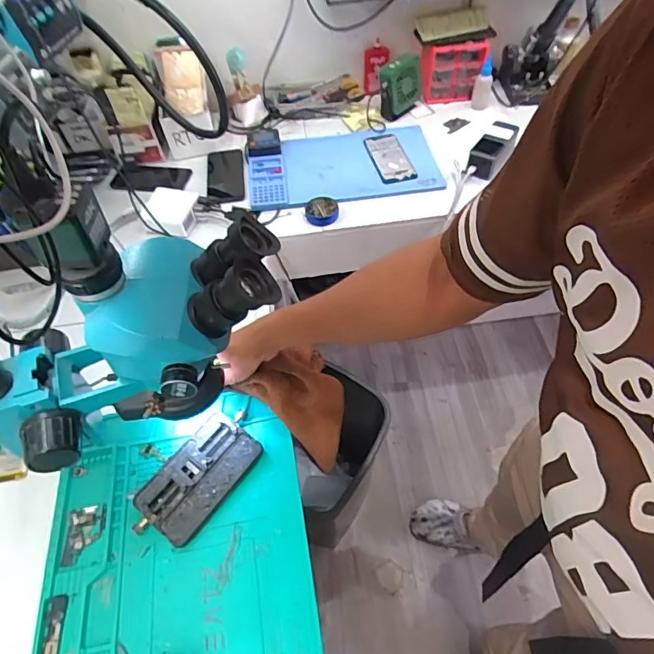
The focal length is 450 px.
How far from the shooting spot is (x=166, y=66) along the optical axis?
853mm

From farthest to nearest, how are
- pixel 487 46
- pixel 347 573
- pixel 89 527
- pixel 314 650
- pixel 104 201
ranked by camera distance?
pixel 347 573 > pixel 487 46 > pixel 104 201 > pixel 89 527 > pixel 314 650

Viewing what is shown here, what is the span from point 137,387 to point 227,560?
0.230 metres

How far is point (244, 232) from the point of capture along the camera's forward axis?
0.411m

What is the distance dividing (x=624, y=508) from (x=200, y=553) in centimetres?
43.4

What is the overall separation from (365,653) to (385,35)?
1432 millimetres

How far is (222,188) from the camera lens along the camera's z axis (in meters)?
1.012

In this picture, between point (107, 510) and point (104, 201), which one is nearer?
point (107, 510)

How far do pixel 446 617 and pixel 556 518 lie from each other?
95.5 cm

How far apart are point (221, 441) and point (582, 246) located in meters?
0.465

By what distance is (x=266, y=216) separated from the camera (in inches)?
33.72

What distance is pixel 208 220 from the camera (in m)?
0.843

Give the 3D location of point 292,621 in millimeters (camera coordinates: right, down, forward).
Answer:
(-36, 312, 481)

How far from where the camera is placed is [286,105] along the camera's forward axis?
1.008 m

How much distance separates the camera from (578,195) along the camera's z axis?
263 mm

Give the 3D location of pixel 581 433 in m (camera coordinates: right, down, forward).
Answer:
(0.180, 0.076, 0.322)

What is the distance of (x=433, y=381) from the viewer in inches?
59.62

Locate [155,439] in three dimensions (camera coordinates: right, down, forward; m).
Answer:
(-0.227, 0.149, 0.599)

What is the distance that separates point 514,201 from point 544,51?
895 millimetres

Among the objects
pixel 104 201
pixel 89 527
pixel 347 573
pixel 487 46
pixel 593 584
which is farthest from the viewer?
pixel 347 573

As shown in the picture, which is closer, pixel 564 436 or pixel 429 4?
pixel 564 436

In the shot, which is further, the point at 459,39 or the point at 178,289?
the point at 459,39

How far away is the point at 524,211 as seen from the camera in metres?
0.310
